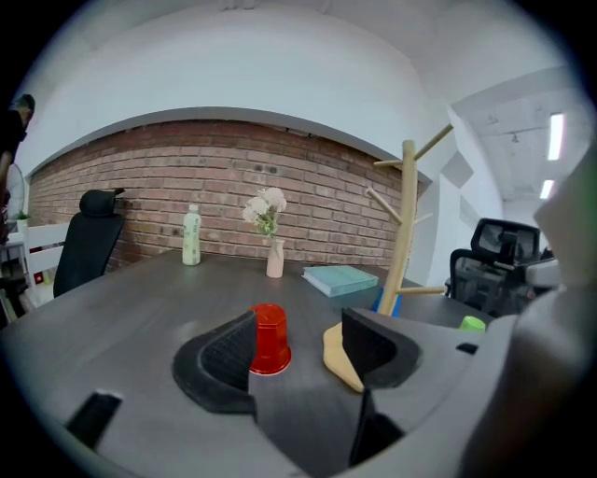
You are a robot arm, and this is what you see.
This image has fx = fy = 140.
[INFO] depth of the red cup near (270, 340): 14.5 cm
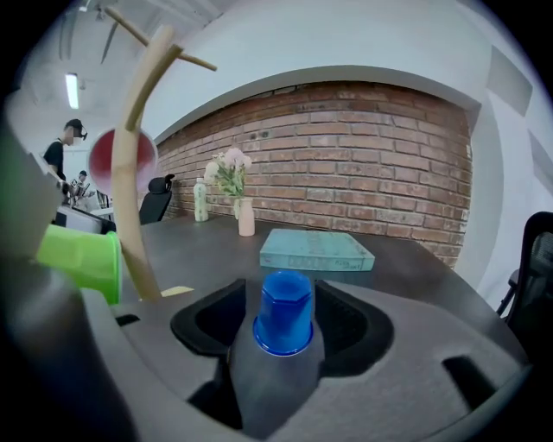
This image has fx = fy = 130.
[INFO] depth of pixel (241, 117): 62.5 cm
